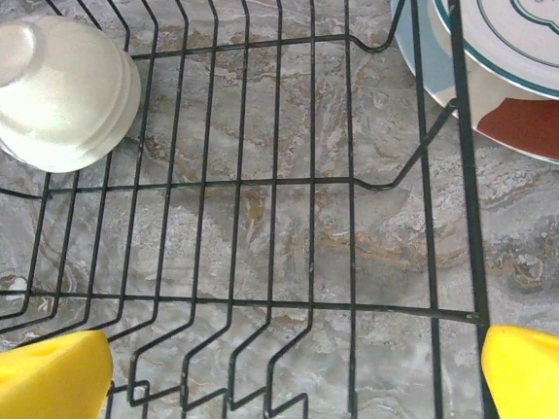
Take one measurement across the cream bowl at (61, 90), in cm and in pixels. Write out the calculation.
Actual size ≈ 10.3 cm
Edge pixels: (60, 17), (60, 172)
Size in the image = 172 − 17 = 155 px
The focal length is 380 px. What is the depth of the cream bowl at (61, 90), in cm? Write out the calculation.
Distance = focal length × actual size ÷ size in the image = 380 × 10.3 ÷ 155 = 25.3 cm
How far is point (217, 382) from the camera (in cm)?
25.4
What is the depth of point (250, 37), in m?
0.313
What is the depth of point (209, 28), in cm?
32.2
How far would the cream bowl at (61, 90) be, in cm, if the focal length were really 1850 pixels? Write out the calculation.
Distance = focal length × actual size ÷ size in the image = 1850 × 10.3 ÷ 155 = 122.9 cm
